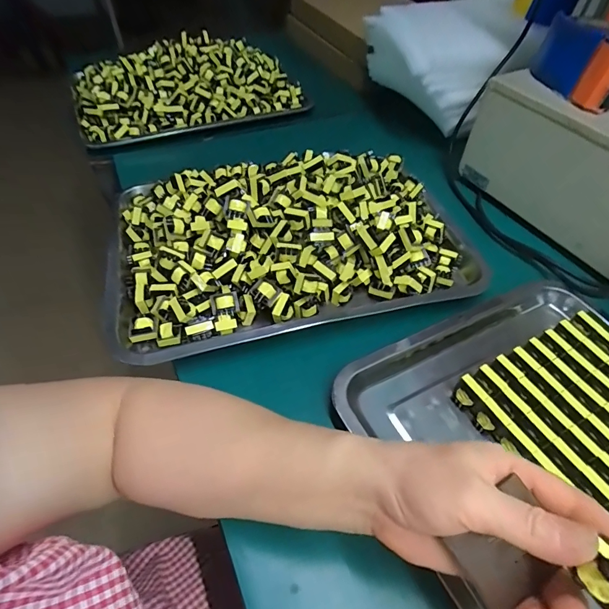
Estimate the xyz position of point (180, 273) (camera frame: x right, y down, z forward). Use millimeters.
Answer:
(-120, -30, 388)

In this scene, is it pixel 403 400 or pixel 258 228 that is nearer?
pixel 403 400

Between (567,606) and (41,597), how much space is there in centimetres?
24.4

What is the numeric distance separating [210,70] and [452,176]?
424mm

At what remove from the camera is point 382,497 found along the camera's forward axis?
0.692 feet

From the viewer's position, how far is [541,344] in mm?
365

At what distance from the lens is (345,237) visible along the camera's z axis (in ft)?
1.355

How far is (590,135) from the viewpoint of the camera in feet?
1.307

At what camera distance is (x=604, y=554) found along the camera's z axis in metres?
0.166

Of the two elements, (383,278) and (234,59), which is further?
(234,59)

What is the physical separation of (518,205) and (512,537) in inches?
17.60

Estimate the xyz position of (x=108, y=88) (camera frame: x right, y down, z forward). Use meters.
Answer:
(-0.317, -0.350, 0.650)

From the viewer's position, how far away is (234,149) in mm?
676

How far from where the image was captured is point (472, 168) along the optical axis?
552 mm

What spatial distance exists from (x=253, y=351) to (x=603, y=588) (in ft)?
0.879

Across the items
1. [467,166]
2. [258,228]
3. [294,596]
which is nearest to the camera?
[294,596]

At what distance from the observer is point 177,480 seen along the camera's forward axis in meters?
0.251

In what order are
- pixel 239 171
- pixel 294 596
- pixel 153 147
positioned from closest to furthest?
1. pixel 294 596
2. pixel 239 171
3. pixel 153 147

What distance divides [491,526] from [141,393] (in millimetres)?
219

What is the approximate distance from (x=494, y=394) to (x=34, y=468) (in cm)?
32.9

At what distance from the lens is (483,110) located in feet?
1.637

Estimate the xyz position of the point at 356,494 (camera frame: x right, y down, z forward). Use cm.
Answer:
(2.9, 10.4, 21.9)
